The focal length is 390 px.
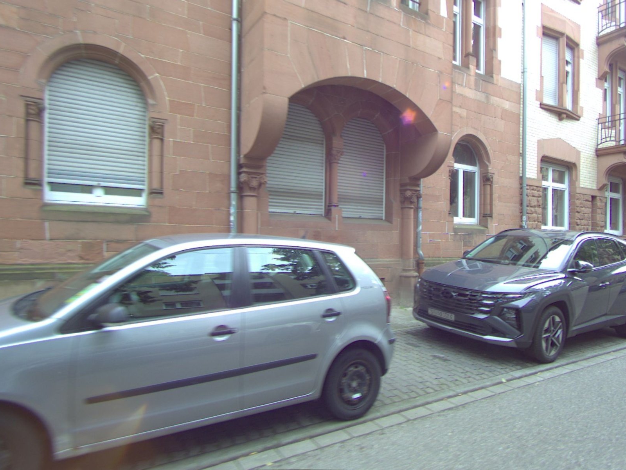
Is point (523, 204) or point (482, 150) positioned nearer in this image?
point (482, 150)

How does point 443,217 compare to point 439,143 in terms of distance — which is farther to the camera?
point 443,217

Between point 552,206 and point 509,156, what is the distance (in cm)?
350

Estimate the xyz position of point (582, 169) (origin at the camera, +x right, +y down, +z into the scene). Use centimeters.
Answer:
(861, -201, 1262)

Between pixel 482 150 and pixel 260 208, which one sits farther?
pixel 482 150

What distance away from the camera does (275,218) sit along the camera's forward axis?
6.72 meters

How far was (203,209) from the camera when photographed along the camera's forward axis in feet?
19.9

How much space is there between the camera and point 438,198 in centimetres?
898

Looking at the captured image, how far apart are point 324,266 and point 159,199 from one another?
11.4ft

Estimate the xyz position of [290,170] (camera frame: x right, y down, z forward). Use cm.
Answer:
(-44, -114, 717)

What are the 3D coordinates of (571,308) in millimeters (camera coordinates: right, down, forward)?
(3494, 960, 5328)

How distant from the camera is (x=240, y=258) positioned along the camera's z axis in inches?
110

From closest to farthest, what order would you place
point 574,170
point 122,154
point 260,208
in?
1. point 122,154
2. point 260,208
3. point 574,170

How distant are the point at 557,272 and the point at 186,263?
185 inches

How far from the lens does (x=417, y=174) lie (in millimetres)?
8242

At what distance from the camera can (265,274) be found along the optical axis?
4.18m

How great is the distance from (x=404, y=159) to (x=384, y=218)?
4.02ft

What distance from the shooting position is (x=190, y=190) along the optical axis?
19.4 ft

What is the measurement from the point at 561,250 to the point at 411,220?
11.0 feet

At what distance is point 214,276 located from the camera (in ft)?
11.9

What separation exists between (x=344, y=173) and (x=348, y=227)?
43.7 inches

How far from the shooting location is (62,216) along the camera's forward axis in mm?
4992

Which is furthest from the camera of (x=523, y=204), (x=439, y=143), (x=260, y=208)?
(x=523, y=204)
